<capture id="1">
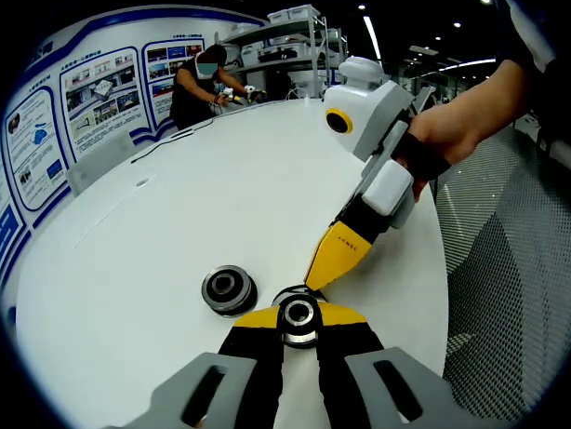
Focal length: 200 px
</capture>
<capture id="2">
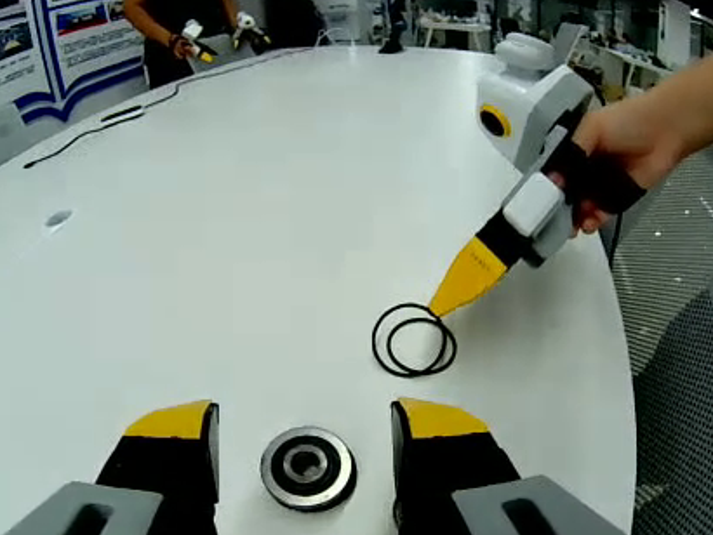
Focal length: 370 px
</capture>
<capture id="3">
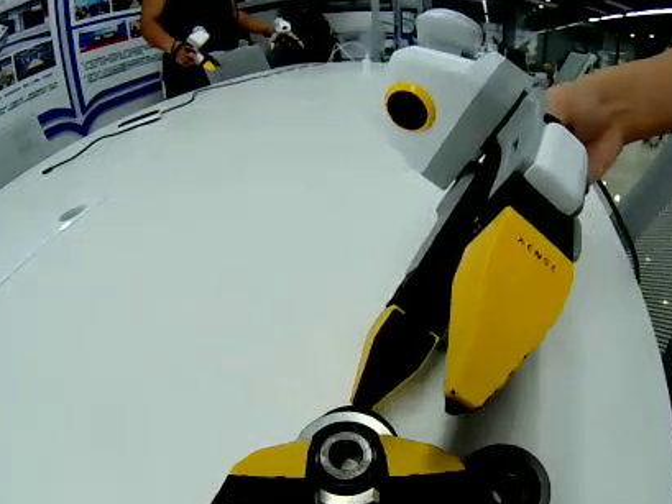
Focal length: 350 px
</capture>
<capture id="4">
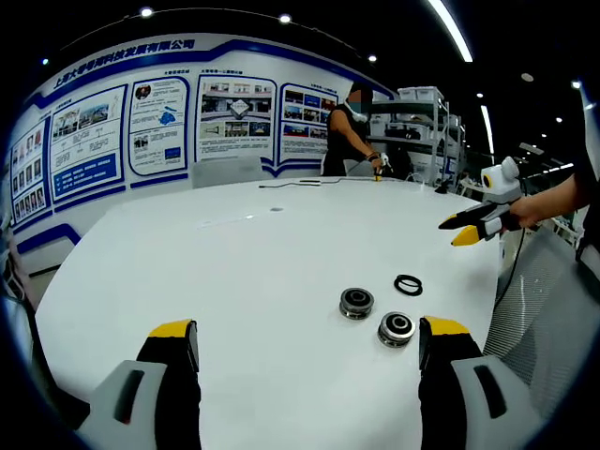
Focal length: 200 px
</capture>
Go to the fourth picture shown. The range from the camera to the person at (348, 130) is 142.3 cm.
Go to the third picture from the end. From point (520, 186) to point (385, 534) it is 18.5 cm.
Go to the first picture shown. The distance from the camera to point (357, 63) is 12.0 cm.
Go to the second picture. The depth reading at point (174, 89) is 94.1 cm.
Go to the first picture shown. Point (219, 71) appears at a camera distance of 116.8 cm.
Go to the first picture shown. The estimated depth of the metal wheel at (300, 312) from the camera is 11.9 cm.
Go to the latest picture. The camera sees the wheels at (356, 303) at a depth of 21.8 cm.
